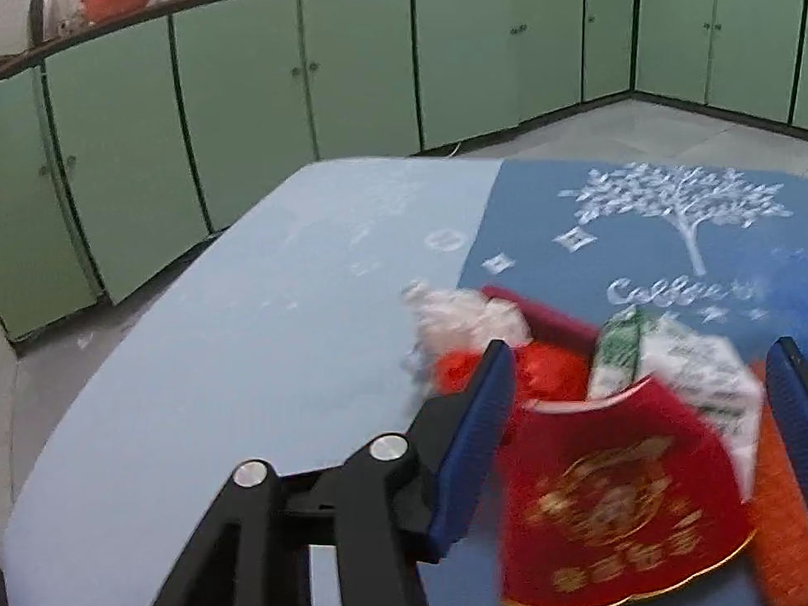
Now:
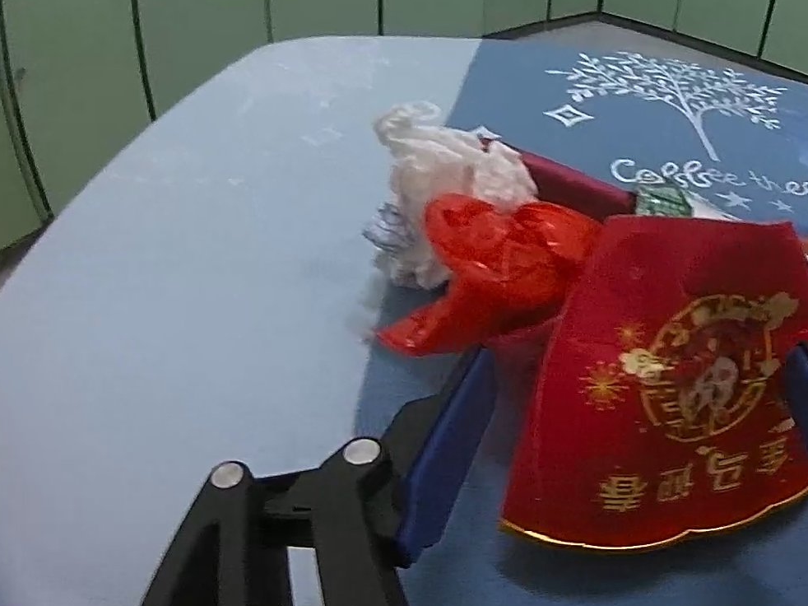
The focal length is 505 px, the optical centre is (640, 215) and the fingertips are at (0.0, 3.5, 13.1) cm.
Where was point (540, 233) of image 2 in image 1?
[527, 372]
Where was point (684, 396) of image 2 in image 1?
[591, 517]
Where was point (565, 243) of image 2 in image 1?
[545, 378]
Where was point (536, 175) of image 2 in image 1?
[530, 320]
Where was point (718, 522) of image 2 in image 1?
[652, 589]
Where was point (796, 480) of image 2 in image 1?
[715, 552]
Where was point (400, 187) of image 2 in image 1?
[422, 339]
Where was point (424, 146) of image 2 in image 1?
[437, 311]
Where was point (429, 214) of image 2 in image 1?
[438, 369]
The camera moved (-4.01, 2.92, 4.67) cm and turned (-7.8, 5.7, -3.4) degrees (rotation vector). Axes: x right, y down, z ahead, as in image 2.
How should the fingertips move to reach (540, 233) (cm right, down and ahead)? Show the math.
Same point in image 1: (527, 372)
Lens distortion: too large to triangulate
Estimated depth ≈ 14.6 cm
Right of the camera = (x - centre x) × depth / focal length = (540 - 640) × 14.6 / 505 = -2.9 cm
Down from the camera = (y - centre y) × depth / focal length = (233 - 215) × 14.6 / 505 = 0.5 cm
Offset = (right, down, depth) - fingertips = (-2.9, 0.5, 14.6) - (0.0, 3.5, 13.1) = (-2.9, -3.0, 1.5) cm
Between the fingers? no
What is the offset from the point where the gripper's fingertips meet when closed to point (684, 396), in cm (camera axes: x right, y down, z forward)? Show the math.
Same point in image 1: (591, 517)
Lens distortion: too large to triangulate
Estimated depth ≈ 10.5 cm
Right of the camera ≈ 1.0 cm
Down from the camera ≈ 4.0 cm
Offset = (right, down, depth) - fingertips = (1.0, 4.0, 10.5) - (0.0, 3.5, 13.1) = (1.0, 0.5, -2.6) cm
Between the fingers? maybe
